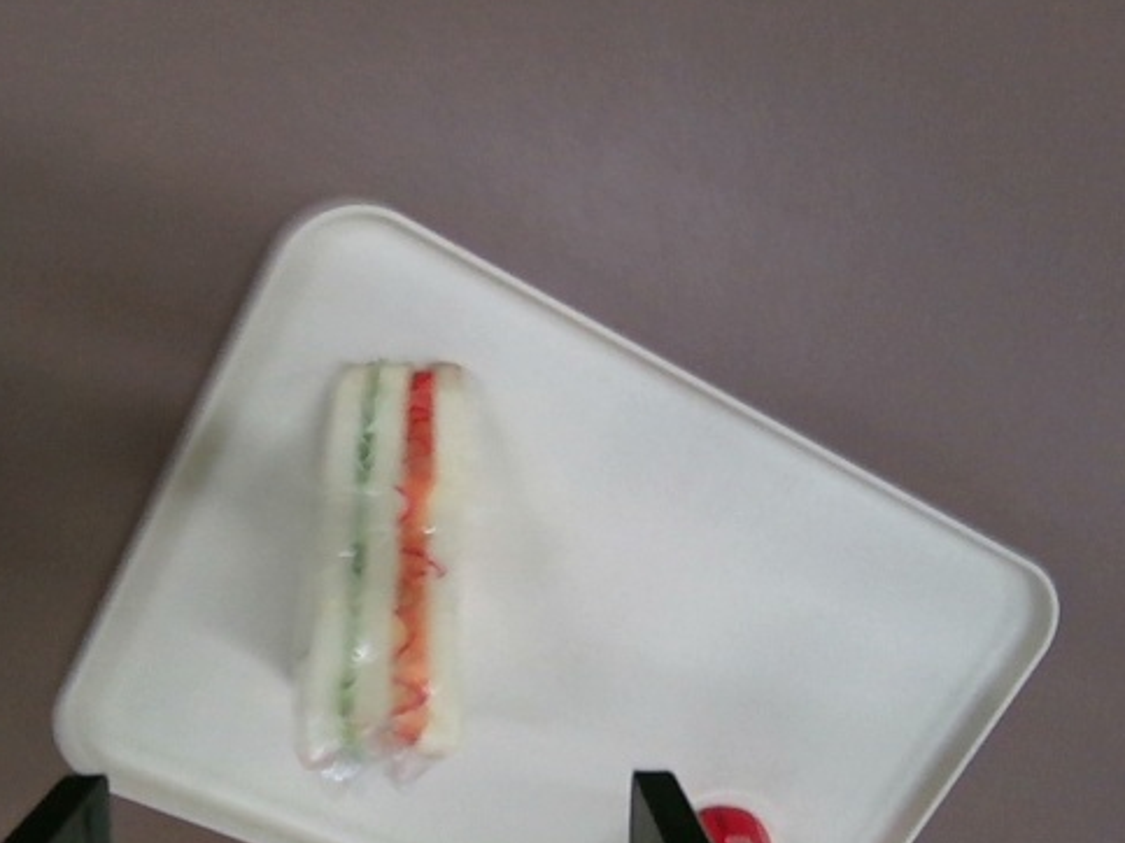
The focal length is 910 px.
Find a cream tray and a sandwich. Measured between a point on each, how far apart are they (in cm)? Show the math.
Cream tray: pixel (725, 583), depth ≈ 39.0 cm
Sandwich: pixel (387, 569), depth ≈ 30.3 cm
Difference across the image ≈ 13.7 cm
Depth difference = 39.0 - 30.3 = 8.7 cm
Distance = √(difference across the image² + depth difference²) = √(13.7² + 8.7²) = 16.2 cm
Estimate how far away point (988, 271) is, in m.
0.371
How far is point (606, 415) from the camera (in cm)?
36.7
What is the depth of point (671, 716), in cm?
40.3
